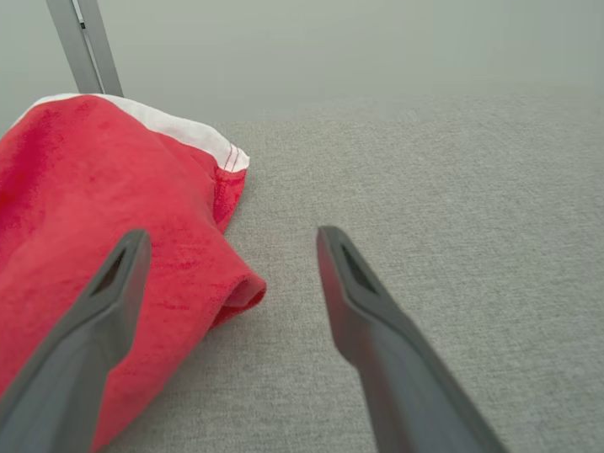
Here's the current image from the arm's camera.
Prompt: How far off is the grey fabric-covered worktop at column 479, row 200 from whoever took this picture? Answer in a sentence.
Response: From the viewpoint of this photo, the grey fabric-covered worktop at column 479, row 200 is 27.7cm away.

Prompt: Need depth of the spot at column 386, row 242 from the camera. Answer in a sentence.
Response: The distance from the camera to the spot at column 386, row 242 is 24.4cm.

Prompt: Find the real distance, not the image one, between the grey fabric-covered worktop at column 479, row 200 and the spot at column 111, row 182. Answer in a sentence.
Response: As the crow flies, the grey fabric-covered worktop at column 479, row 200 to the spot at column 111, row 182 is 21.6cm.

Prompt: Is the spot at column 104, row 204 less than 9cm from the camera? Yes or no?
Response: no

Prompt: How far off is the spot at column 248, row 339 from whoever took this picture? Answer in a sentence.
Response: The range from the camera to the spot at column 248, row 339 is 19.4cm.

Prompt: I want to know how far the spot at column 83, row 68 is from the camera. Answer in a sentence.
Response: Relative to the camera, the spot at column 83, row 68 sits at a depth of 62.8cm.

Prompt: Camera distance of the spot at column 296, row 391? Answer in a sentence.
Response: The photo places the spot at column 296, row 391 at a depth of 17.7cm.

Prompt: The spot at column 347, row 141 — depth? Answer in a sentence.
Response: Measured from the camera, the spot at column 347, row 141 is 34.0cm away.

